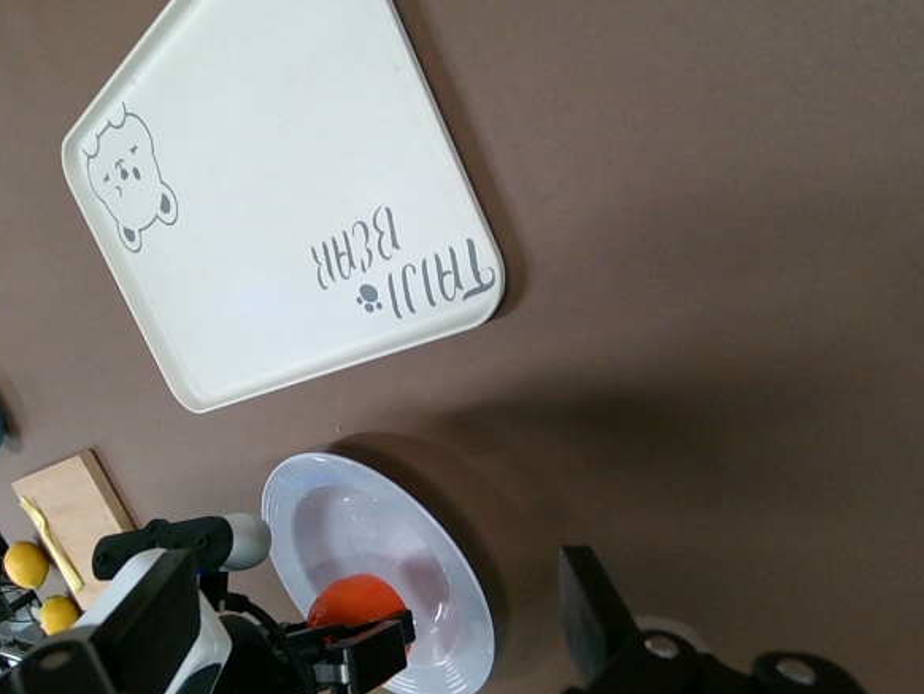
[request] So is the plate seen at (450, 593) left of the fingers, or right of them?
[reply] right
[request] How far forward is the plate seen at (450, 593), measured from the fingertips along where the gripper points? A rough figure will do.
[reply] 0.25 meters
